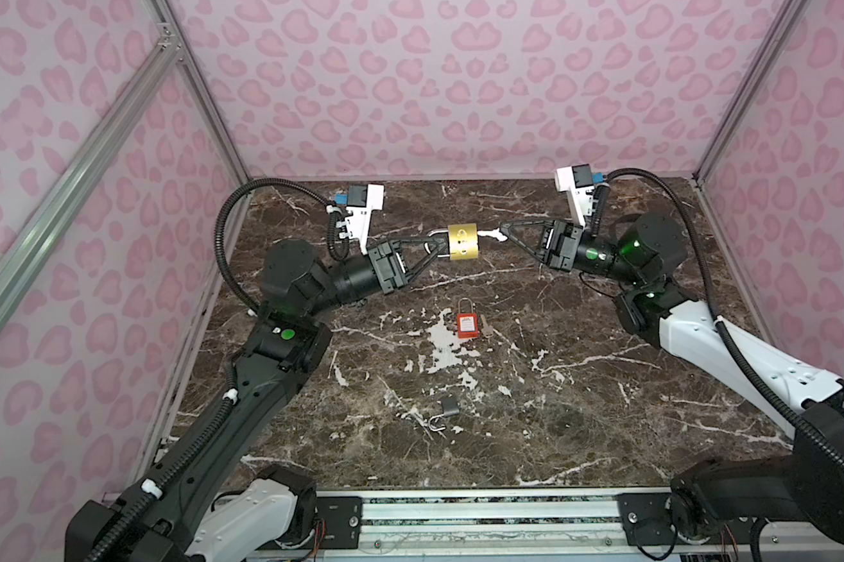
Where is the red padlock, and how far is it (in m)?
(469, 324), 0.949 m
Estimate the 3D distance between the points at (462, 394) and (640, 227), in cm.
47.7
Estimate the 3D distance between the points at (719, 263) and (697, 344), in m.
0.599
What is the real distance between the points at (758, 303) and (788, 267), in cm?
11.1
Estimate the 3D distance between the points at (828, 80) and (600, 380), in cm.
68.1
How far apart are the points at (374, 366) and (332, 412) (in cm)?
10.8
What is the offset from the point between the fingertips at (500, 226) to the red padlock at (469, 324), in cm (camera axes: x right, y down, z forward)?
-3.3, 19.9, 27.2
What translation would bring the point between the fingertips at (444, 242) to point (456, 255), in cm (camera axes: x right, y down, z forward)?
1.5, 1.8, -0.2
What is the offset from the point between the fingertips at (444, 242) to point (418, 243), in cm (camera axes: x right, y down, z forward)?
-3.4, 0.1, -1.8
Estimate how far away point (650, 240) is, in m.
0.577
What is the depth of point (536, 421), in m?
0.849
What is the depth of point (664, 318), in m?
0.586
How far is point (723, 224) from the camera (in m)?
1.195
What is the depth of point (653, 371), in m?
0.904
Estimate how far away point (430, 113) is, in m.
1.122
